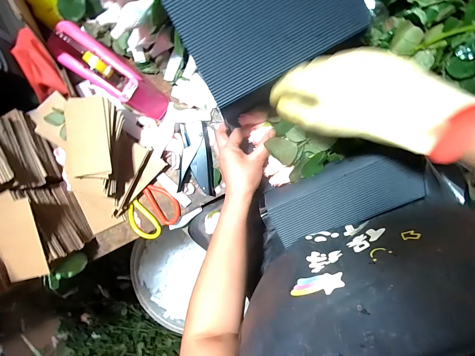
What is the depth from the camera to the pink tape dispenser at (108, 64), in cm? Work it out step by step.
Opposite edges: (53, 33), (164, 115)
Physical span parallel to the image plane: about 25.6 cm
Span in the image = sqrt((164 - 53)^2 + (115 - 33)^2) = 138 px
Focal length: about 240 px
Distance from the camera = focal length * physical span / span in the image = 240 * 25.6 / 138 = 44.5 cm
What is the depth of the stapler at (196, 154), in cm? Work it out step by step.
Opposite edges: (204, 122), (204, 194)
Physical span parallel to the image plane: about 14.8 cm
Span in the image = 194 - 122 = 72 px
Distance from the camera = focal length * physical span / span in the image = 240 * 14.8 / 72 = 49.3 cm
